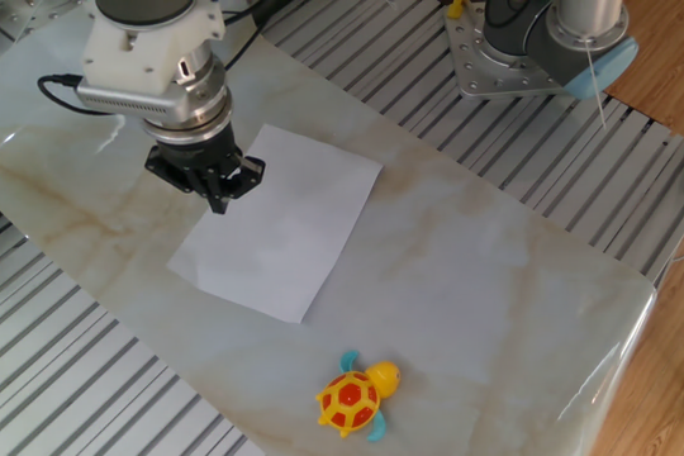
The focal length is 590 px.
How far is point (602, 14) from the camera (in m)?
0.77
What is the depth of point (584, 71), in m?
0.86
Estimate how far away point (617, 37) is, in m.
0.82
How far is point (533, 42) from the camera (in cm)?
90.9
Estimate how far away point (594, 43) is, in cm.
82.1
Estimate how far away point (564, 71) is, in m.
0.88
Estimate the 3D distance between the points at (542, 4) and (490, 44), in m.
0.13
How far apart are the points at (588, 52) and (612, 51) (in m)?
0.04
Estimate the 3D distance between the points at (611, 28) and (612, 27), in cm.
0.2
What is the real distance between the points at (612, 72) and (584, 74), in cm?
6.2
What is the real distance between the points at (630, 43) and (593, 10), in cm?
11.4
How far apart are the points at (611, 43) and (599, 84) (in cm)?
8.2
